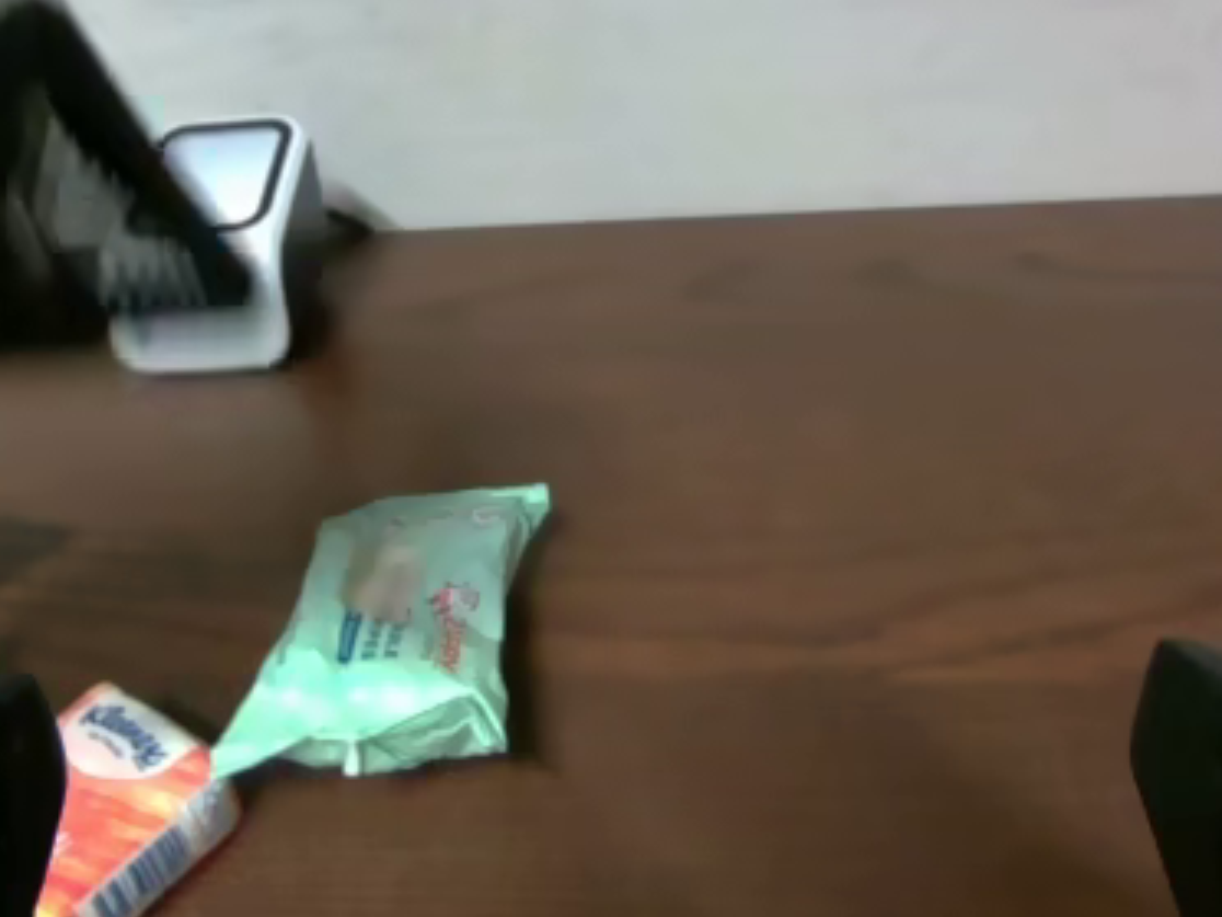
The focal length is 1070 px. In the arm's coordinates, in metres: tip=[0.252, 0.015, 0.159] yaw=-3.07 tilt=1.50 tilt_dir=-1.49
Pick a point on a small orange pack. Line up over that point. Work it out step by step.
Small orange pack: pixel (126, 783)
Spot straight below the gripper: below the image
Offset right in the image ≈ -0.130 m
Offset up in the image ≈ 0.120 m
Image right, in the arm's axes = (cos(yaw), sin(yaw)) = (cos(-3.07), sin(-3.07)) = (-0.997, -0.072)
Image up, in the arm's axes = (-sin(yaw), cos(yaw)) = (0.072, -0.997)
Move = offset right · image right + offset up · image up = -0.130 · (-0.997, -0.072) + 0.120 · (0.072, -0.997) = (0.138, -0.110) m
New position = tip + move = (0.252, 0.015) + (0.138, -0.110) = (0.390, -0.095) m
Length of the move = √(0.138² + (-0.110)²) = 0.176 m
Lined up already (within 0.02 m)? 0.176 ≥ 0.02, so no
